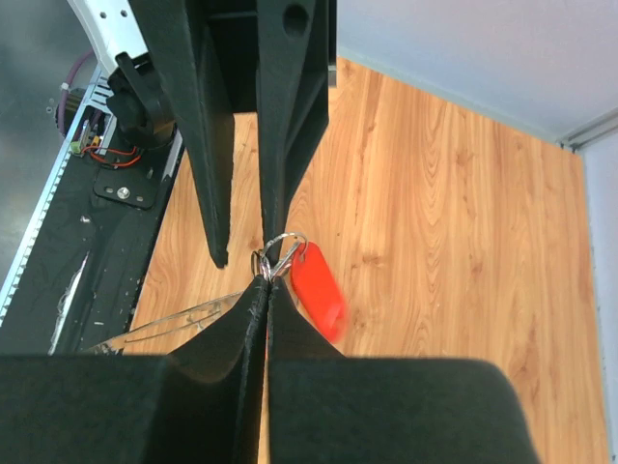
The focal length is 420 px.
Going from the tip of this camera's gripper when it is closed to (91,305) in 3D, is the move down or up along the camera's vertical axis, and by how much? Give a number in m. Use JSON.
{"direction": "down", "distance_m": 0.061}

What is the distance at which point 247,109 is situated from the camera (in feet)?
0.602

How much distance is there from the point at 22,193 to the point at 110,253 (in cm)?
11.5

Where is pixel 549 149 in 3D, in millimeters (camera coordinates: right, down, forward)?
(448, -154, 795)

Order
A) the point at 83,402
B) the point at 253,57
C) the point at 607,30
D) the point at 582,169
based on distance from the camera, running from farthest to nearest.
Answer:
the point at 582,169 → the point at 607,30 → the point at 253,57 → the point at 83,402

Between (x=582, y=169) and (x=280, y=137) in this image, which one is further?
(x=582, y=169)

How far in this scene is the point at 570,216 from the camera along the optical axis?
76.3cm

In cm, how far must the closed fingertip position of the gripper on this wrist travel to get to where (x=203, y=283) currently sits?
35.9

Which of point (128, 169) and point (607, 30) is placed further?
point (607, 30)

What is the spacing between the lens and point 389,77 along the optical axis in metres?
0.694

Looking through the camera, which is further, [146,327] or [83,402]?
[146,327]

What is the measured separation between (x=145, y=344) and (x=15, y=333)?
126 mm

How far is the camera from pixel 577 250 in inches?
29.30

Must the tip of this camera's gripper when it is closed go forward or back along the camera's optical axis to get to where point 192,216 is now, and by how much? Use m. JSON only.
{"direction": "forward", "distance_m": 0.356}

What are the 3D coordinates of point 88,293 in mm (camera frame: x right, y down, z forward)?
(-240, 66, 436)

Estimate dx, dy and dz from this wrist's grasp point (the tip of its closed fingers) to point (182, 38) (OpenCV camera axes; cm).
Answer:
(-2.6, -8.0, -2.0)

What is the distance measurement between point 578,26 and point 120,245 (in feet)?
2.367

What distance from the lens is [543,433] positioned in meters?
0.607

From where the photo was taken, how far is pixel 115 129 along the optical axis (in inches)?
19.37

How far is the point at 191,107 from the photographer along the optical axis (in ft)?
0.444

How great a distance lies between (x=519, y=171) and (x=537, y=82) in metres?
0.159

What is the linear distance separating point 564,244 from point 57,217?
30.55 inches

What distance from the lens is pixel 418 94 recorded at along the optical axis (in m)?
0.708

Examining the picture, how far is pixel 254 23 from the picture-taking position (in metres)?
0.151

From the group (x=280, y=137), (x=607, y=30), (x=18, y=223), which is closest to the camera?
(x=280, y=137)

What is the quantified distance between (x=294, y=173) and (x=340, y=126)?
1.601ft

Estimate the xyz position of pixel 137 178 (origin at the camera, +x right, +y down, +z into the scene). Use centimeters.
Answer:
(-20.7, -6.5, 48.8)
